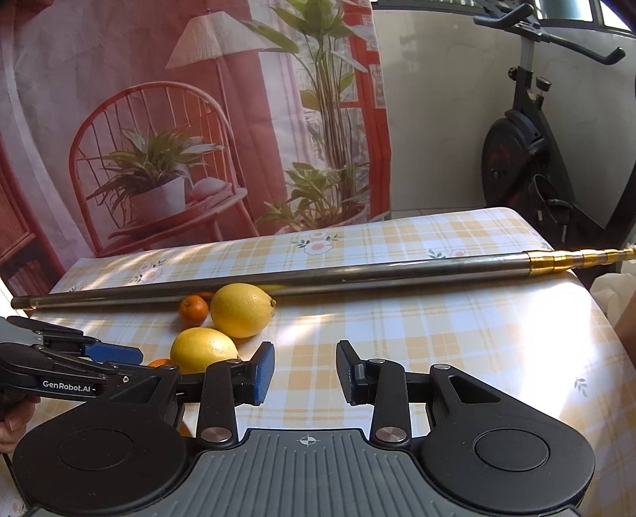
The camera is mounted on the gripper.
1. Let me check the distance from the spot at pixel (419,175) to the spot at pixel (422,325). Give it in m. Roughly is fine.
1.17
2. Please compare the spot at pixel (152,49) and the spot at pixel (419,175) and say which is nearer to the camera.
spot at pixel (152,49)
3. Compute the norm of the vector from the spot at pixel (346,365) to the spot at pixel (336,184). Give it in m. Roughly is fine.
0.80
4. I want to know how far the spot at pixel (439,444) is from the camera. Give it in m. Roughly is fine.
0.05
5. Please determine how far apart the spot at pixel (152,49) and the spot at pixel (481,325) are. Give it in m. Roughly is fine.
0.75
